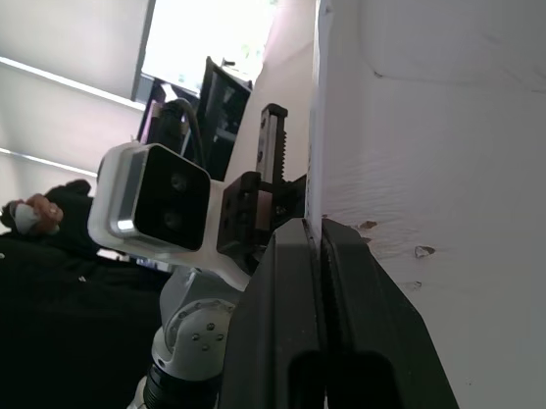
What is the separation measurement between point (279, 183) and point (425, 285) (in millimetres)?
81

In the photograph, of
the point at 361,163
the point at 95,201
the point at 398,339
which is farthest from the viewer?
the point at 95,201

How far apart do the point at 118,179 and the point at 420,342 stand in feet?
0.434

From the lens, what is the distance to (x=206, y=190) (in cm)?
18.1

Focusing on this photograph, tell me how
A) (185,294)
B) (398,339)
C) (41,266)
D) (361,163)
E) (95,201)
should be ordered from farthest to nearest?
(41,266)
(185,294)
(95,201)
(361,163)
(398,339)

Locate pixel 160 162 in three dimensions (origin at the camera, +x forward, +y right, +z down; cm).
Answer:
(16.3, -4.8, -1.8)

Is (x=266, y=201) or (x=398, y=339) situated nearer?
(x=398, y=339)

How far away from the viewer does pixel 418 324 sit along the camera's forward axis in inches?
2.56

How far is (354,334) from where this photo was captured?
6.2 centimetres

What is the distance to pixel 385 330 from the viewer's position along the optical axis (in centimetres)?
6.3

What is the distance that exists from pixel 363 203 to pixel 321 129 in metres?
0.034

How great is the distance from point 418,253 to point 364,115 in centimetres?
4.8

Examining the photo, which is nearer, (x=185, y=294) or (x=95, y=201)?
(x=95, y=201)

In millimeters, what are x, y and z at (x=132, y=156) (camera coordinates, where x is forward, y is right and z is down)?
(159, -58, -20)

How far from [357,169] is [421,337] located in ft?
0.223

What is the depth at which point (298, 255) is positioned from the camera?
0.075 m

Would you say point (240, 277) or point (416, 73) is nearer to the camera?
point (416, 73)

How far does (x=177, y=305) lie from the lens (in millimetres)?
253

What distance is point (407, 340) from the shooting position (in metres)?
0.062

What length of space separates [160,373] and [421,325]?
243mm

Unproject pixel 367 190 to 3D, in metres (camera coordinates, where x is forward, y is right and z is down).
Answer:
(0.120, 0.029, -0.004)

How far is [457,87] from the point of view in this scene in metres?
0.135

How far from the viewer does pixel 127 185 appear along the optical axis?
0.156m
